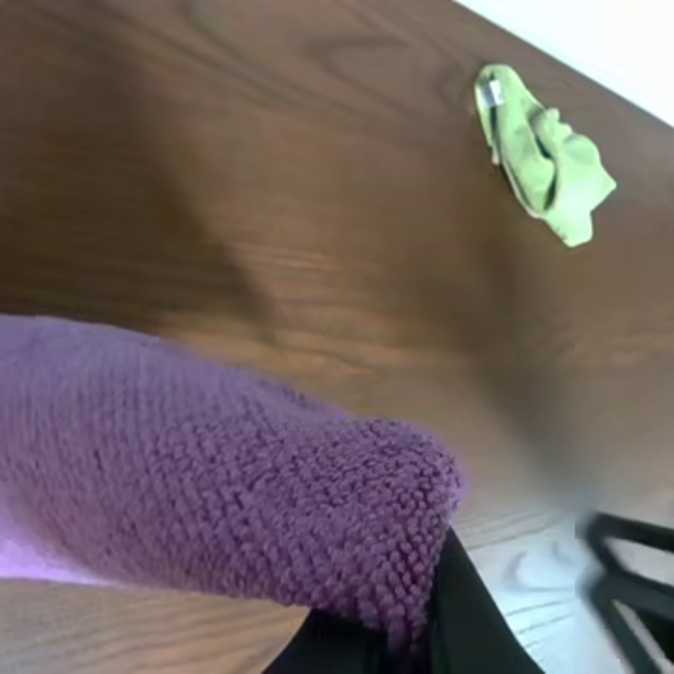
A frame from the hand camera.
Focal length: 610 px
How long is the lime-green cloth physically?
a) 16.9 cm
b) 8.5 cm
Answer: a) 16.9 cm
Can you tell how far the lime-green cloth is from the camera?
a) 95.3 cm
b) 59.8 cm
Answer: b) 59.8 cm
